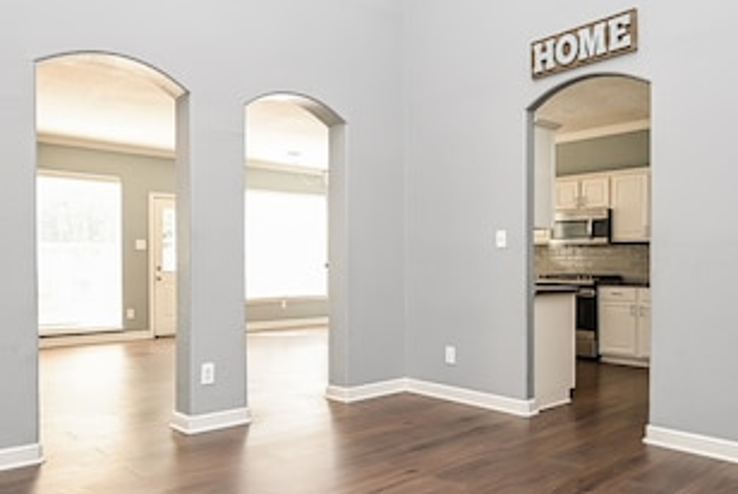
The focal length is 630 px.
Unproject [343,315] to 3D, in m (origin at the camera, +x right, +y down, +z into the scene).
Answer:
(-0.19, 0.55, 4.92)

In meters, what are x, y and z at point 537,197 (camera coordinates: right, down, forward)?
(1.31, -0.37, 4.82)

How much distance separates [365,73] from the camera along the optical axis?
510 cm

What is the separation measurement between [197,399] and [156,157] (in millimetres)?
6213

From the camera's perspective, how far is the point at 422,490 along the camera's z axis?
9.91 ft

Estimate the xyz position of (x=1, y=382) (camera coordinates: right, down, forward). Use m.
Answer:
(-1.96, 0.73, 3.36)

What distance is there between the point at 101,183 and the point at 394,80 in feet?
18.0

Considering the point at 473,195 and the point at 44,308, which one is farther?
the point at 44,308

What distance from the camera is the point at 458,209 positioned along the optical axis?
194 inches

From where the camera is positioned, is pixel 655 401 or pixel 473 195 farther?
pixel 473 195

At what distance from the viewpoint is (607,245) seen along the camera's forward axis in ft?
24.9

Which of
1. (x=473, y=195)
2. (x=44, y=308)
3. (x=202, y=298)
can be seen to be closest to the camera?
(x=202, y=298)

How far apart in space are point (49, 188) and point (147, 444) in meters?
5.97

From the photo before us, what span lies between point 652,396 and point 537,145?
205cm

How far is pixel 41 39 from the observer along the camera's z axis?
11.6 ft

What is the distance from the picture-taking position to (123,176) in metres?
9.15

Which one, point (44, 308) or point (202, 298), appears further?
point (44, 308)

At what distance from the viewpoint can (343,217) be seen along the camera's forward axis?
16.1 ft

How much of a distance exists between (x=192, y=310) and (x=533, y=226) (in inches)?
95.7

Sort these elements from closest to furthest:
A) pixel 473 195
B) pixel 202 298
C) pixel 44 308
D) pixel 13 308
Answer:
pixel 13 308 < pixel 202 298 < pixel 473 195 < pixel 44 308

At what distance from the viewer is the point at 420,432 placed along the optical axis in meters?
4.03

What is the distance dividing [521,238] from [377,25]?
85.0 inches

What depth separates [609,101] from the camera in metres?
6.23
